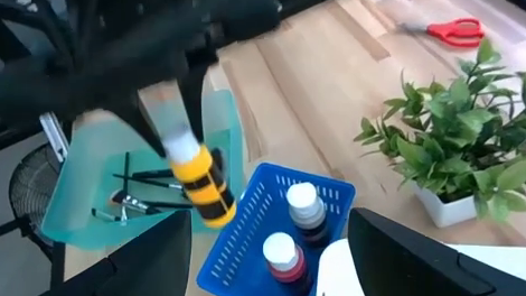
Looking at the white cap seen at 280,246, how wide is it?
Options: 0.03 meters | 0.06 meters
0.03 meters
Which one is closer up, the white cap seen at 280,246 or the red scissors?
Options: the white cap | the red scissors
the white cap
